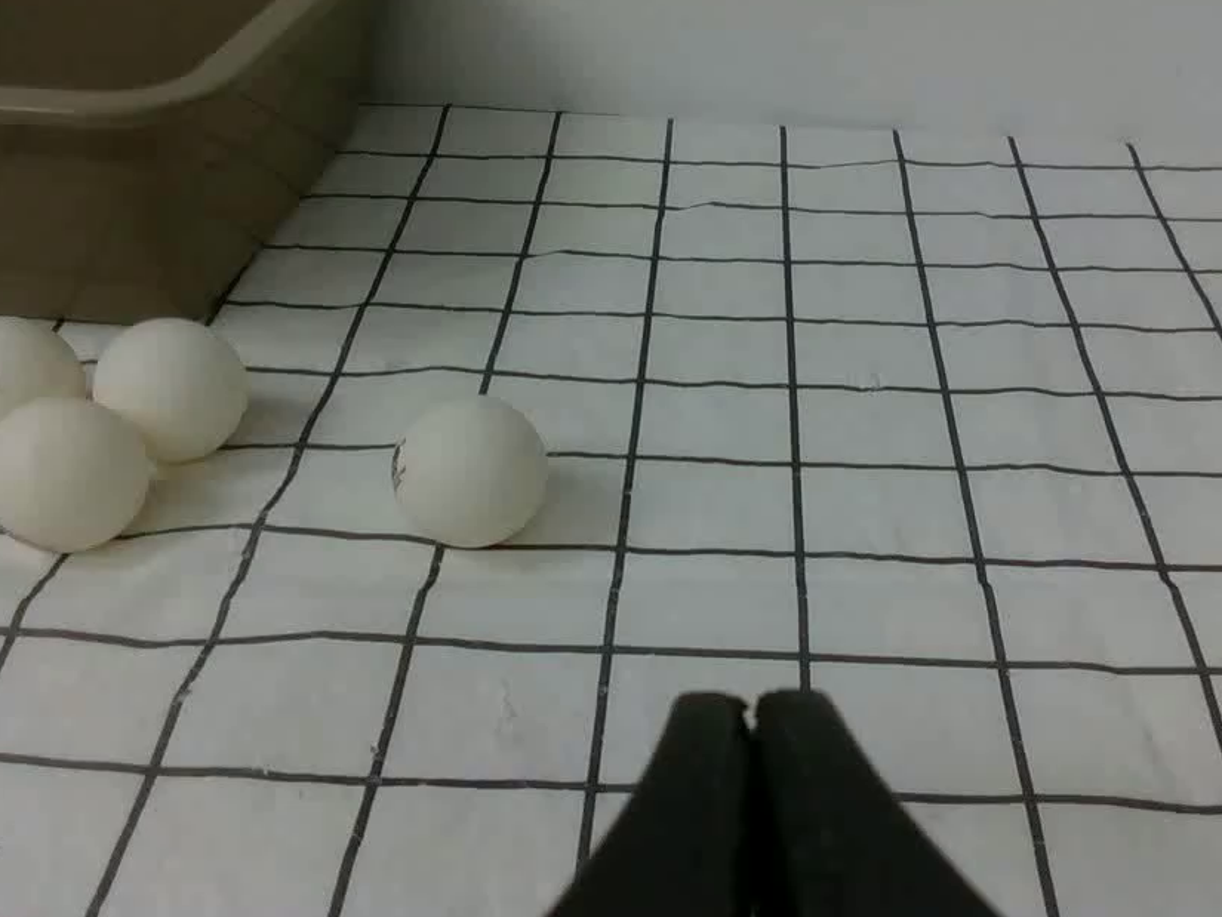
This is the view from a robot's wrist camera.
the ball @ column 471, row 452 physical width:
0.040m
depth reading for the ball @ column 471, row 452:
0.340m
